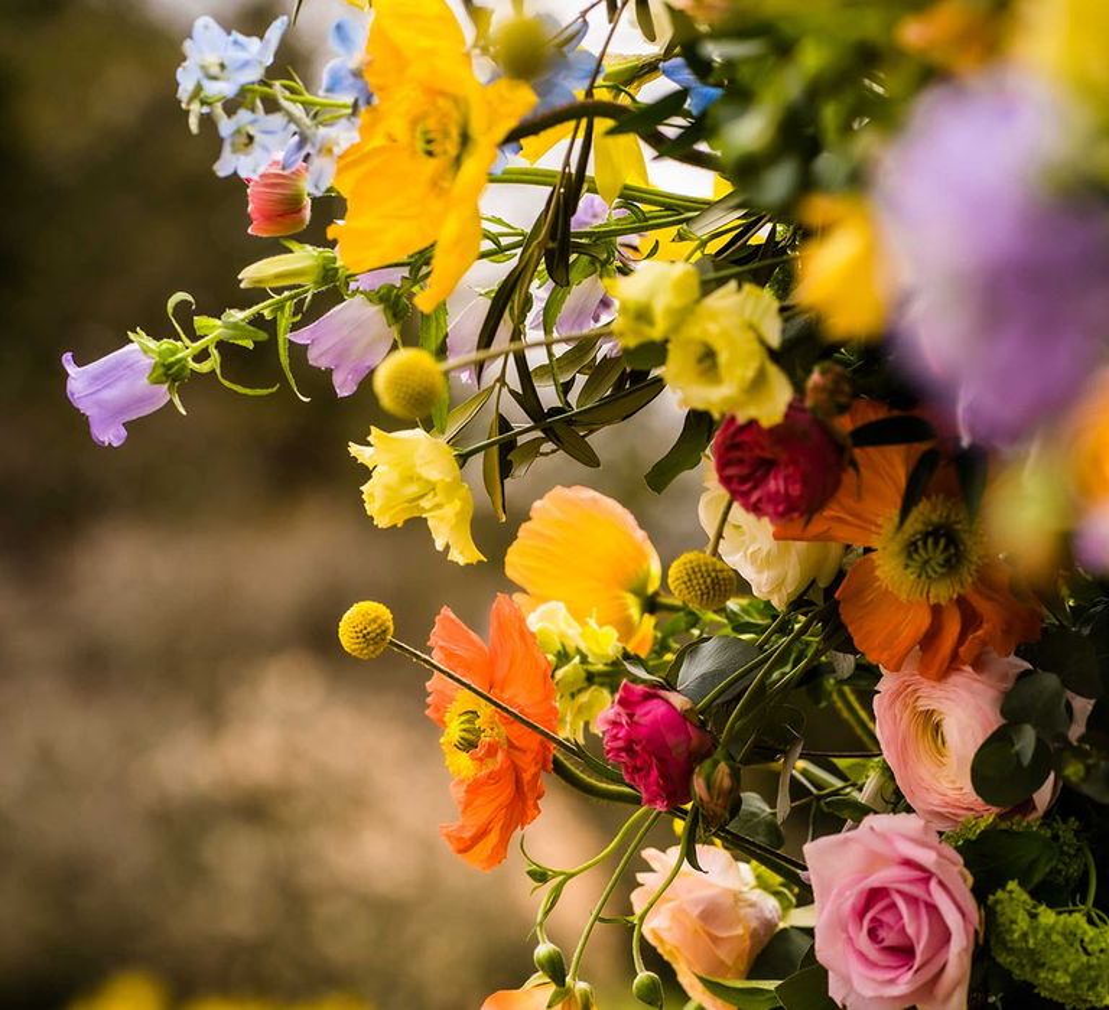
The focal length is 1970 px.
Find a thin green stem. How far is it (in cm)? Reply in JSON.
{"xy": [608, 893], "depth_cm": 73.3}
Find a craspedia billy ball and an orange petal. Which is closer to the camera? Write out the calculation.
Craspedia billy ball: pixel (409, 383), depth ≈ 58.4 cm
Orange petal: pixel (585, 559), depth ≈ 81.2 cm
Depths: 58.4 < 81.2
Closer to the camera: craspedia billy ball
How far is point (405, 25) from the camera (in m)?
0.597
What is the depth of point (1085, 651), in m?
0.663
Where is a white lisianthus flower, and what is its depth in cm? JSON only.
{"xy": [766, 551], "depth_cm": 70.6}
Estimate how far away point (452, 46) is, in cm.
59.6
